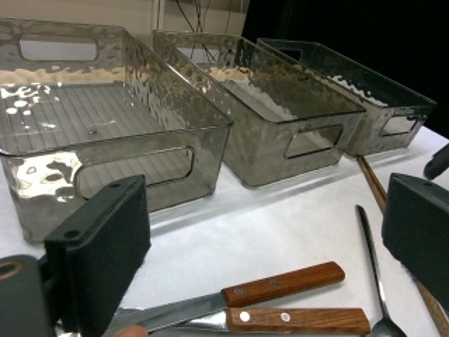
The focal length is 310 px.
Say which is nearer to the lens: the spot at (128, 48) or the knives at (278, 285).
the knives at (278, 285)
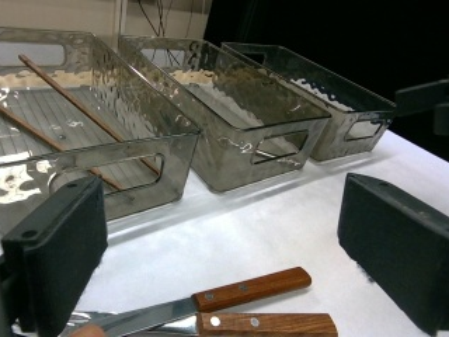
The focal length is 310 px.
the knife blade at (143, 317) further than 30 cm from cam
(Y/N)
N
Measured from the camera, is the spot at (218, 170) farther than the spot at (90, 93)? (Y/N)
N
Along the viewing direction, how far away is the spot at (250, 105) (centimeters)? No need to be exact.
47 cm
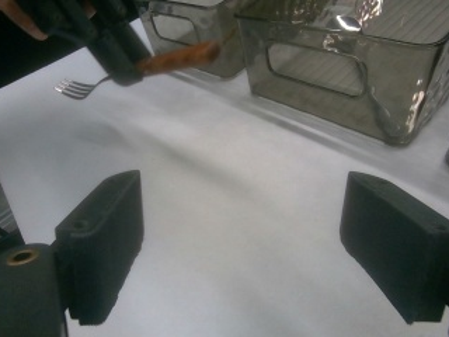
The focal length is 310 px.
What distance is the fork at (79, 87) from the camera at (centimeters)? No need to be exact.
39 cm
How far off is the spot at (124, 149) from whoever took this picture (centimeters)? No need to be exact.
28 cm
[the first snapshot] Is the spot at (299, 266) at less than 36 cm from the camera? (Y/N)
Y
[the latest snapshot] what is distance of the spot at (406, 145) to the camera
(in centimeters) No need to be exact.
22 cm
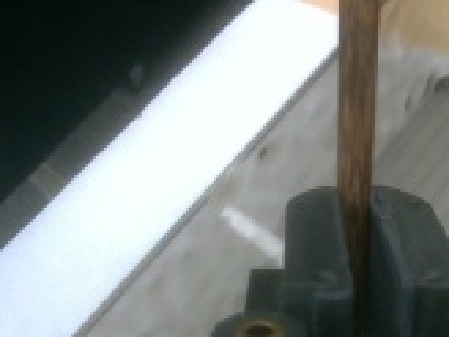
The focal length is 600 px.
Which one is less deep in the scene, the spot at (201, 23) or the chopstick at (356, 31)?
the chopstick at (356, 31)
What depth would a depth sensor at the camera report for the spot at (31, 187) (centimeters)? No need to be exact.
137 cm
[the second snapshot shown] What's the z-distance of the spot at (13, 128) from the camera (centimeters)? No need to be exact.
30 cm
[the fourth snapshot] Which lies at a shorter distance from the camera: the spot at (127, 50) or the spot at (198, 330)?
the spot at (198, 330)
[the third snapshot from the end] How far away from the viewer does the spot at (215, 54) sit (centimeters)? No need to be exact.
51 cm
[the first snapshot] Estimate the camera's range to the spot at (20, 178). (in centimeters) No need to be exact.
18 cm
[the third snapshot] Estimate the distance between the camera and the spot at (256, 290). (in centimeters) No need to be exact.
17 cm
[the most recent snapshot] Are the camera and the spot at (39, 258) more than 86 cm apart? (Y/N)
N
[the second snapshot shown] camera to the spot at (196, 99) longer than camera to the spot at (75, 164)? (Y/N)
Y
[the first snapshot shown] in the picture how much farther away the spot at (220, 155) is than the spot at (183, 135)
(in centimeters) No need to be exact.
4 cm
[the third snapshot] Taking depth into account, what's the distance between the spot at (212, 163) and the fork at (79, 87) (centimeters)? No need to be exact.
25 cm
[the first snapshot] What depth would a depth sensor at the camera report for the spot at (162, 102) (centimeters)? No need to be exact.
35 cm
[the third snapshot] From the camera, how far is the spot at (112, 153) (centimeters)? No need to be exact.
28 cm
